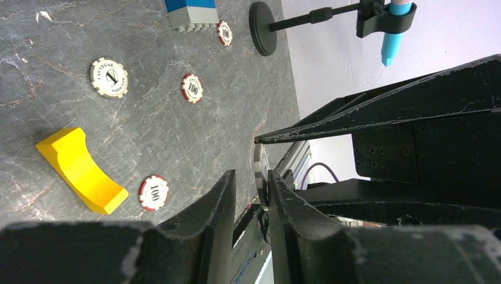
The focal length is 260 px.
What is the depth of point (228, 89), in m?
0.437
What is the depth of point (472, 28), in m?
0.561
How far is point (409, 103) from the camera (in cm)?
12.3
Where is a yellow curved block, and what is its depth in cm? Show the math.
Position in the image: (63, 150)
Opposite edges: (55, 133), (116, 206)
Size in the image = √((116 − 55)² + (206 − 133)²) = 95 px
Actual size ≈ 7.7 cm
Depth = focal length × actual size / size in the image = 260 × 7.7 / 95 = 21.1 cm
